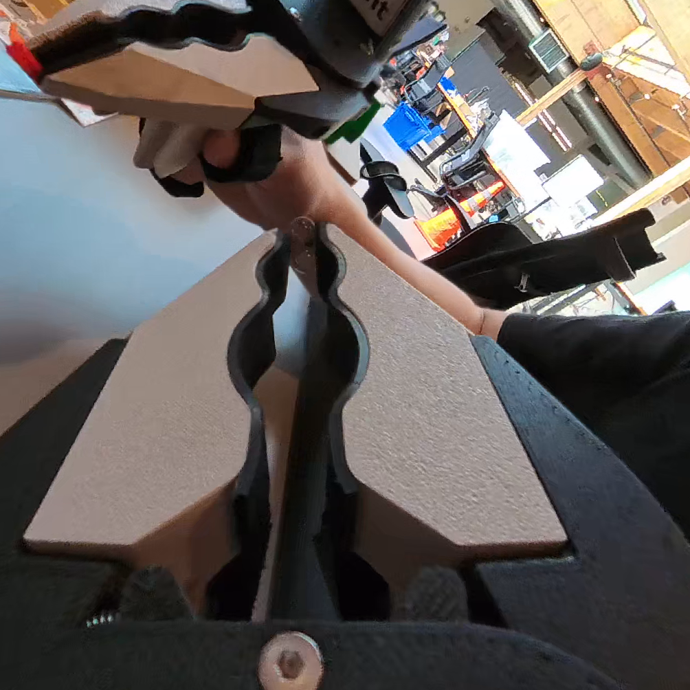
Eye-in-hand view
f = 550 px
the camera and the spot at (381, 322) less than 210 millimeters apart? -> yes
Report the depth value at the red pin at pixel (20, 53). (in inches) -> 5 inches
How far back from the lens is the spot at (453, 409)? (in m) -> 0.08 meters
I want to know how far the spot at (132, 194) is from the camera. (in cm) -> 35 centimeters
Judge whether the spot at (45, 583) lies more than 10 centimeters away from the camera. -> no
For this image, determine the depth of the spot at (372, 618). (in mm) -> 280 millimeters
